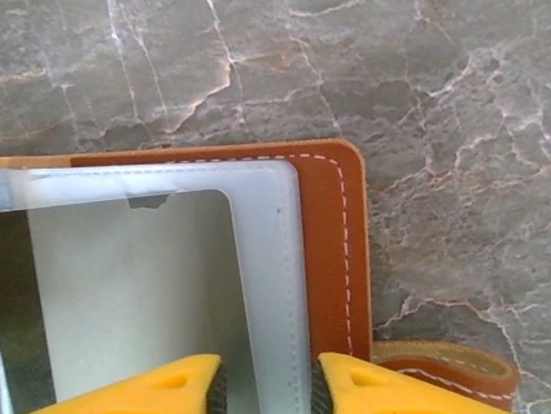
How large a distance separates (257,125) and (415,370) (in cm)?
5.6

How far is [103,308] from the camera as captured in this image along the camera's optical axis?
10.0cm

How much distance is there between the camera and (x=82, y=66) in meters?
0.106

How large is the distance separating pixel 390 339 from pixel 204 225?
0.147ft

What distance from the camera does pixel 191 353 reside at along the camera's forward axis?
0.324 feet

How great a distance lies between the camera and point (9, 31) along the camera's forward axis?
10.8 cm

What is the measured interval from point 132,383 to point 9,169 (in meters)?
0.053

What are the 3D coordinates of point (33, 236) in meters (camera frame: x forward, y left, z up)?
(0.100, 0.048, -0.006)

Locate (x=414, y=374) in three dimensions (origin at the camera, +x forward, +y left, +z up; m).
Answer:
(0.097, -0.026, -0.031)

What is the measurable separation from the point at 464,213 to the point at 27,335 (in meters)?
0.091

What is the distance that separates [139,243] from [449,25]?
0.228ft

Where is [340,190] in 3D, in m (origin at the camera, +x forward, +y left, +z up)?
(0.092, -0.012, 0.003)

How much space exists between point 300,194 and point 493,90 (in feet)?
0.130

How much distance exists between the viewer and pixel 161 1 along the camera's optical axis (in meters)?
0.100

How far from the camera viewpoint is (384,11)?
0.302 ft

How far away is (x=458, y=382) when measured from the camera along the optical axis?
95 mm

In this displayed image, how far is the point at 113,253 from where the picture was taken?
9.7cm

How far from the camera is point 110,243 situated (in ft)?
0.316
